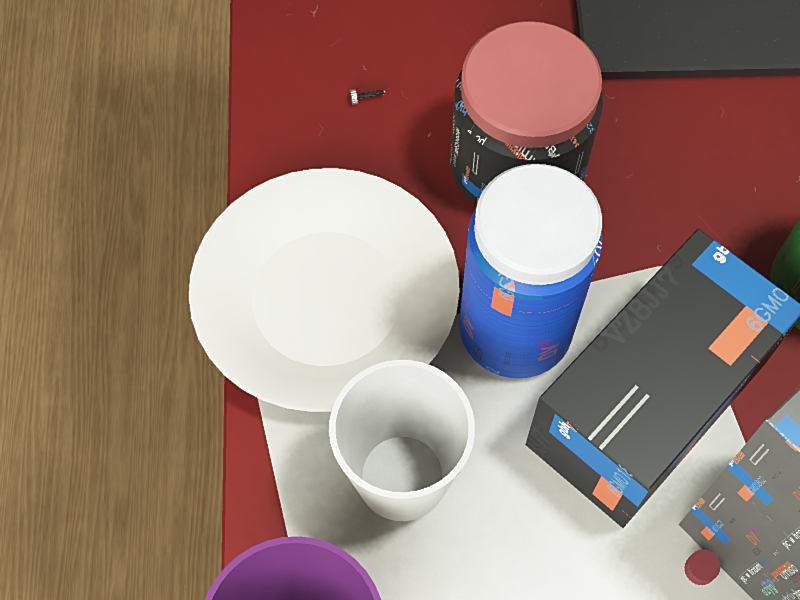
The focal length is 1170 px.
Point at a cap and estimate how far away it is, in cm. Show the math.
Pixel: (702, 567)
Edge pixels: (690, 580), (714, 555)
Size in pixels = sqrt((714 - 690)^2 + (580 - 555)^2) = 35 px
Real size: about 1.9 cm
Distance = focal length * real size / size in pixels = 1170 * 1.9 / 35 = 63.5 cm
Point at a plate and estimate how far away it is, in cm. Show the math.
Pixel: (321, 285)
Edge pixels: (201, 343), (441, 227)
Size in pixels = sqrt((441 - 201)^2 + (343 - 227)^2) = 267 px
Real size: about 15.6 cm
Distance = focal length * real size / size in pixels = 1170 * 15.6 / 267 = 68.4 cm
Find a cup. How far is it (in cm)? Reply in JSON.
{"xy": [402, 436], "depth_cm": 65.6}
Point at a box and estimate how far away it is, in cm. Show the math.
Pixel: (660, 376)
Edge pixels: (567, 479), (750, 267)
Size in pixels = sqrt((750 - 567)^2 + (479 - 267)^2) = 280 px
Real size: about 14.9 cm
Distance = focal length * real size / size in pixels = 1170 * 14.9 / 280 = 62.3 cm
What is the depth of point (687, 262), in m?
0.619
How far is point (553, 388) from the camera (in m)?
0.589
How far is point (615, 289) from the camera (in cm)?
69.9
